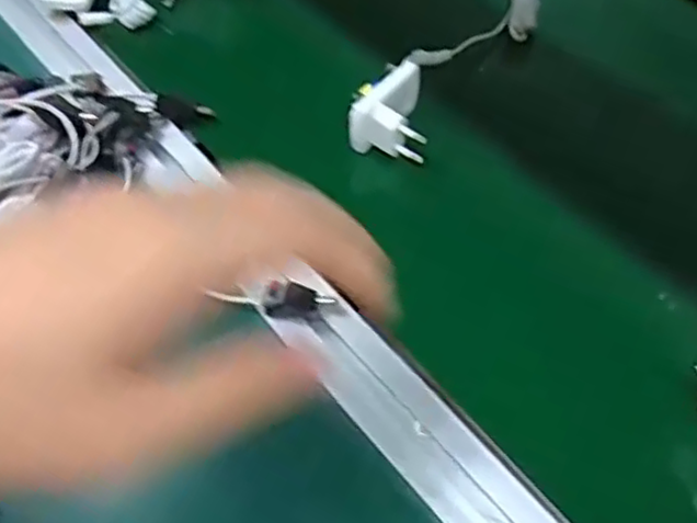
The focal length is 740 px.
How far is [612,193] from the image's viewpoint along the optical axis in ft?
1.759

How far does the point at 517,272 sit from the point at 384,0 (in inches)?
11.35

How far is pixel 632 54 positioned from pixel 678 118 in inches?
2.35

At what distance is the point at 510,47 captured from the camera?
0.541 metres

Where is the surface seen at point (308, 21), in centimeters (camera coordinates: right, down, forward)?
(-3.4, -20.5, 62.9)

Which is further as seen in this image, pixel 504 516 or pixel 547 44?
pixel 547 44

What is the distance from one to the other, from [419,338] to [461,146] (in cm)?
14.3

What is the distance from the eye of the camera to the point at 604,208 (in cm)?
53.7

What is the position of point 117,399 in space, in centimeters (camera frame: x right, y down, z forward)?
(-5.6, 3.3, 18.0)

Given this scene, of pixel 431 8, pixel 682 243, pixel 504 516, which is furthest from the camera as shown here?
pixel 431 8

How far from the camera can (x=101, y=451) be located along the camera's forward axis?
0.182 metres

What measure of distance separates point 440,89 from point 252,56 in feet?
0.532

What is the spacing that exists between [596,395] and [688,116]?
0.208 meters

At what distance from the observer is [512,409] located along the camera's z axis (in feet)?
1.737

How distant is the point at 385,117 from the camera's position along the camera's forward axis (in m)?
0.450

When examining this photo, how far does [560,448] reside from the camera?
51.5 centimetres

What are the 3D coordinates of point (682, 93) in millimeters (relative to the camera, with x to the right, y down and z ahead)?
(240, -120, 529)

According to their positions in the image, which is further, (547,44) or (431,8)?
(431,8)

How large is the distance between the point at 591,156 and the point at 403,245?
0.151 m

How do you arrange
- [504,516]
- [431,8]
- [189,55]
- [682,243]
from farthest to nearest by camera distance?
[431,8] → [189,55] → [682,243] → [504,516]

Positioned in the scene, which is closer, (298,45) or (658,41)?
(658,41)

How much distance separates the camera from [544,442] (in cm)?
52.0

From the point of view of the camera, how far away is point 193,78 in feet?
1.906
